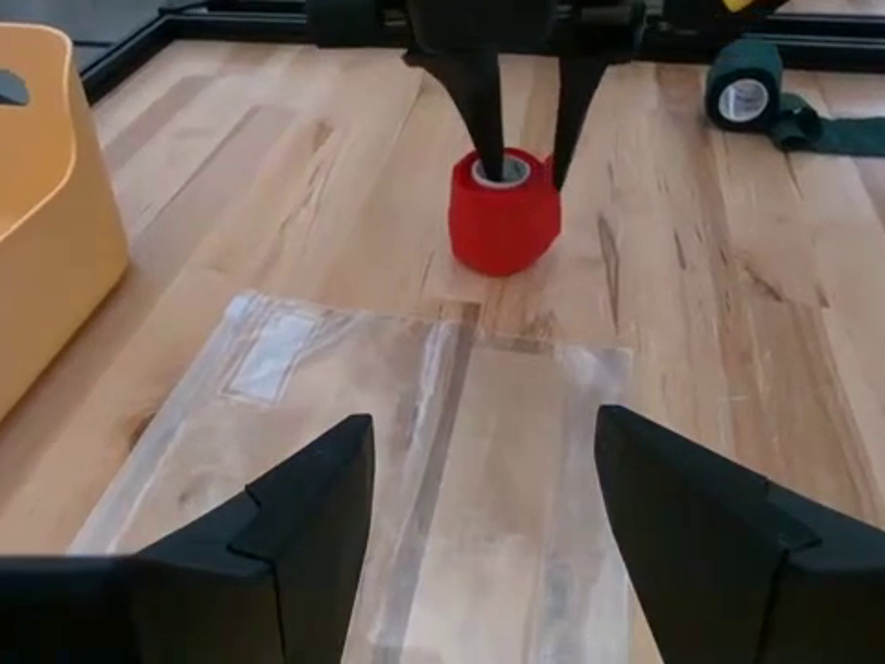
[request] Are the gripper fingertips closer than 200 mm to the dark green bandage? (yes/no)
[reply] no
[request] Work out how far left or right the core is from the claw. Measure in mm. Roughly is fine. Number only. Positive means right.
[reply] +27
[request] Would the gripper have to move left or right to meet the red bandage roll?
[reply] right
